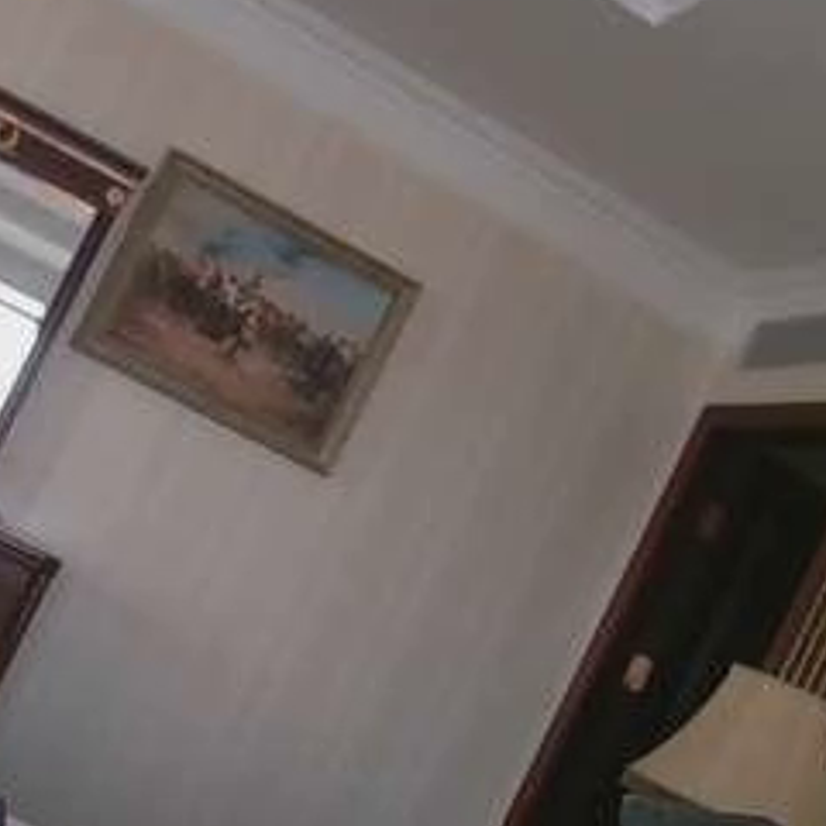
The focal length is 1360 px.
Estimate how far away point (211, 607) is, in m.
3.788
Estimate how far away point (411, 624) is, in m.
3.926
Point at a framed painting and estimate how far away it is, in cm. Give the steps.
Position in the image: (249, 314)
Edge pixels: (117, 244), (373, 379)
Size in pixels = √((373 - 117)² + (379 - 244)²) = 289 px
True size ≈ 80.6 cm
Distance = focal length · true size / size in pixels = 1360 · 80.6 / 289 = 379.3 cm
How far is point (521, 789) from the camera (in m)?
3.987
